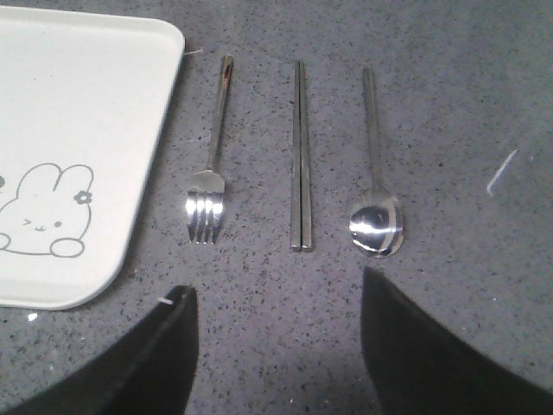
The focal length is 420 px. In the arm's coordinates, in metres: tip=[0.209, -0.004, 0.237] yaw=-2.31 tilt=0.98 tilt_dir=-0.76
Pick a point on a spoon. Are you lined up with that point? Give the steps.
Spoon: pixel (377, 215)
Going straight down, the gripper lands at: (277, 405)
Error right in the image ~ 0.069 m
Error up in the image ~ 0.117 m
Image right, in the arm's axes = (cos(yaw), sin(yaw)) = (cos(-2.31), sin(-2.31)) = (-0.674, -0.739)
Image up, in the arm's axes = (-sin(yaw), cos(yaw)) = (0.739, -0.674)
Move = error right * image right + error up * image up = 0.069 * (-0.674, -0.739) + 0.117 * (0.739, -0.674) = (0.040, -0.130) m
New position = tip + move = (0.209, -0.004) + (0.040, -0.130) = (0.249, -0.134) m
Distance to move = sqrt(0.040**2 + (-0.130)**2) = 0.136 m
Lined up (within 0.02 m)? 0.136 >= 0.02, so no
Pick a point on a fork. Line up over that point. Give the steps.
Fork: pixel (206, 186)
Going straight down, the gripper lands at: (277, 405)
Error right in the image ~ -0.049 m
Error up in the image ~ 0.138 m
Image right, in the arm's axes = (cos(yaw), sin(yaw)) = (cos(-2.31), sin(-2.31)) = (-0.674, -0.739)
Image up, in the arm's axes = (-sin(yaw), cos(yaw)) = (0.739, -0.674)
Move = error right * image right + error up * image up = -0.049 * (-0.674, -0.739) + 0.138 * (0.739, -0.674) = (0.135, -0.057) m
New position = tip + move = (0.209, -0.004) + (0.135, -0.057) = (0.344, -0.061) m
Distance to move = sqrt(0.135**2 + (-0.057)**2) = 0.147 m
Already lined up (within 0.02 m)? 0.147 >= 0.02, so no
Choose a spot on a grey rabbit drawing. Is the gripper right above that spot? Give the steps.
Grey rabbit drawing: pixel (47, 218)
Going straight down, the gripper lands at: (277, 405)
Error right in the image ~ -0.149 m
Error up in the image ~ 0.110 m
Image right, in the arm's axes = (cos(yaw), sin(yaw)) = (cos(-2.31), sin(-2.31)) = (-0.674, -0.739)
Image up, in the arm's axes = (-sin(yaw), cos(yaw)) = (0.739, -0.674)
Move = error right * image right + error up * image up = -0.149 * (-0.674, -0.739) + 0.110 * (0.739, -0.674) = (0.182, 0.036) m
New position = tip + move = (0.209, -0.004) + (0.182, 0.036) = (0.391, 0.032) m
Distance to move = sqrt(0.182**2 + 0.036**2) = 0.186 m
Lined up (within 0.02 m)? 0.186 >= 0.02, so no
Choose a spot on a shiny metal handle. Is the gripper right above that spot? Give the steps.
Shiny metal handle: pixel (369, 90)
Going straight down, the gripper lands at: (277, 405)
Error right in the image ~ 0.081 m
Error up in the image ~ 0.241 m
Image right, in the arm's axes = (cos(yaw), sin(yaw)) = (cos(-2.31), sin(-2.31)) = (-0.674, -0.739)
Image up, in the arm's axes = (-sin(yaw), cos(yaw)) = (0.739, -0.674)
Move = error right * image right + error up * image up = 0.081 * (-0.674, -0.739) + 0.241 * (0.739, -0.674) = (0.124, -0.222) m
New position = tip + move = (0.209, -0.004) + (0.124, -0.222) = (0.333, -0.226) m
Distance to move = sqrt(0.124**2 + (-0.222)**2) = 0.254 m
Lined up (within 0.02 m)? 0.254 >= 0.02, so no
